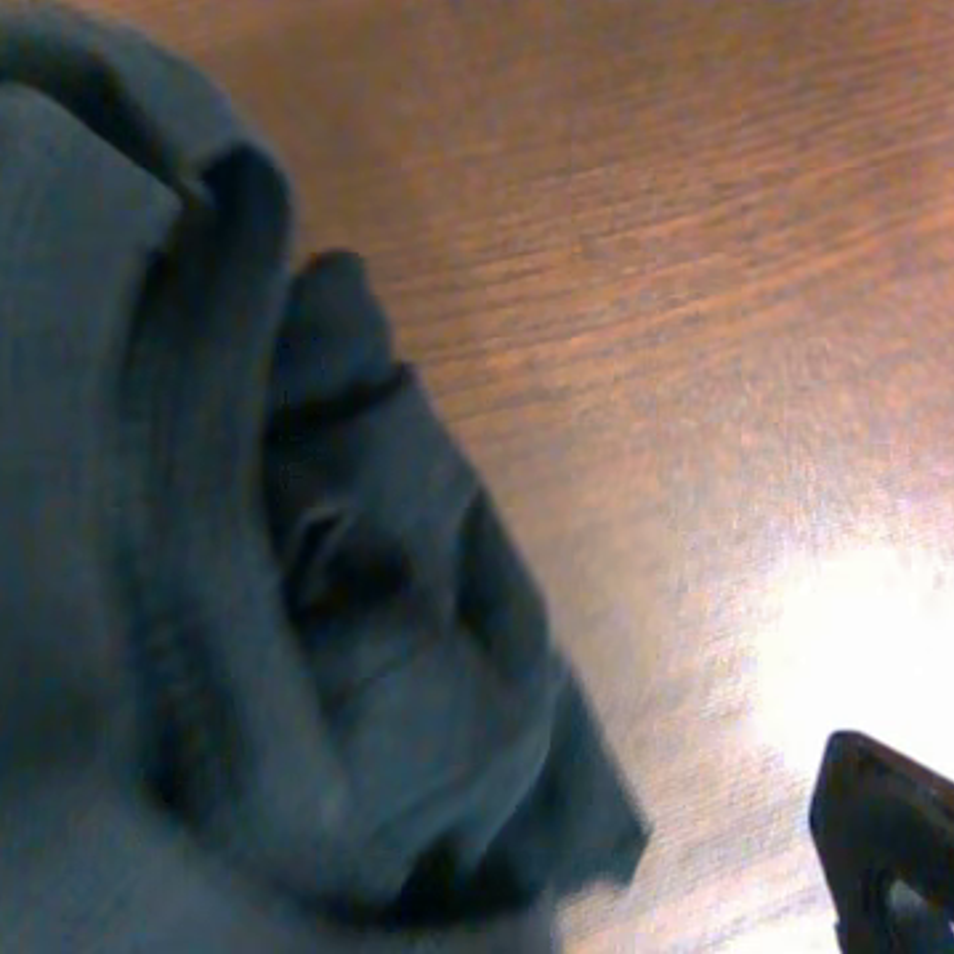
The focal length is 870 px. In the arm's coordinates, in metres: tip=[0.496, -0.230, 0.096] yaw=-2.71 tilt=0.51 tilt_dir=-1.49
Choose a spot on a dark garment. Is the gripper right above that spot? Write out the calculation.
Dark garment: pixel (126, 559)
Where the gripper would land: (321, 648)
Offset right in the image ≈ -0.039 m
Offset up in the image ≈ 0.018 m
Image right, in the arm's axes = (cos(yaw), sin(yaw)) = (cos(-2.71), sin(-2.71)) = (-0.908, -0.418)
Image up, in the arm's axes = (-sin(yaw), cos(yaw)) = (0.418, -0.908)
Move = offset right · image right + offset up · image up = -0.039 · (-0.908, -0.418) + 0.018 · (0.418, -0.908) = (0.043, 0.000) m
New position = tip + move = (0.496, -0.230) + (0.043, 0.000) = (0.539, -0.230) m
Length of the move = √(0.043² + 0.000²) = 0.043 m
Lined up (within 0.02 m)? 0.043 ≥ 0.02, so no
